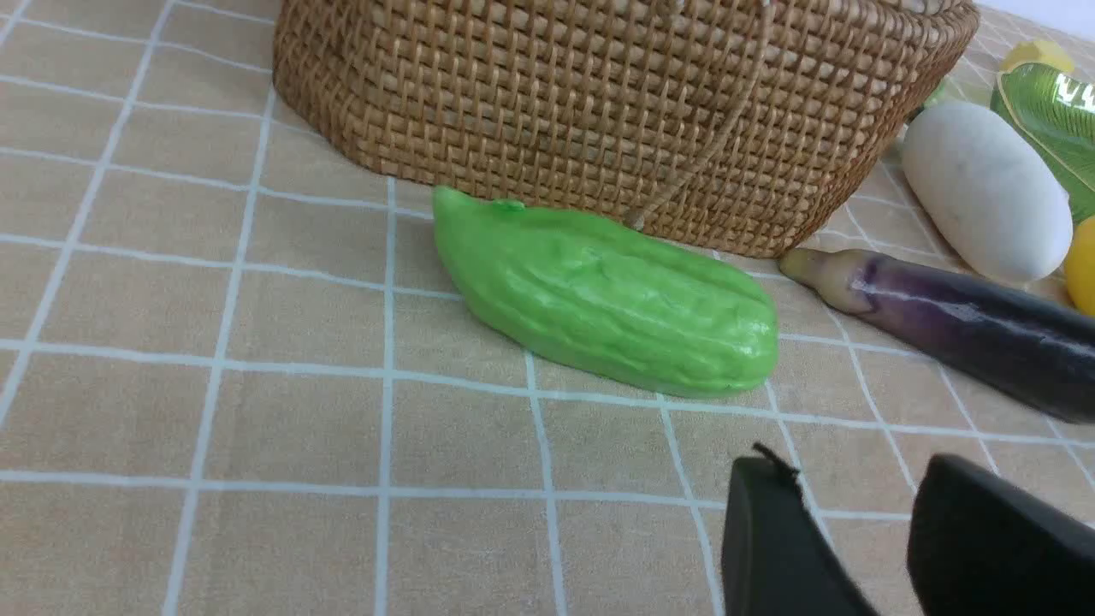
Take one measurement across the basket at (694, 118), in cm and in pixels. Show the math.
Real size ≈ 23.0 cm
Opposite edges: (316, 128), (898, 128)
Size in pixels = 898 - 316 = 582 px
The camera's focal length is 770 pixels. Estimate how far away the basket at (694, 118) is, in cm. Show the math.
Distance = focal length · real size / size in pixels = 770 · 23.0 / 582 = 30.4 cm
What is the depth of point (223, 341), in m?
0.234
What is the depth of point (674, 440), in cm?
26.8
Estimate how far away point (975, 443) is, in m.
0.322
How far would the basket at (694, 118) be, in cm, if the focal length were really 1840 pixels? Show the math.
Distance = focal length · real size / size in pixels = 1840 · 23.0 / 582 = 72.7 cm
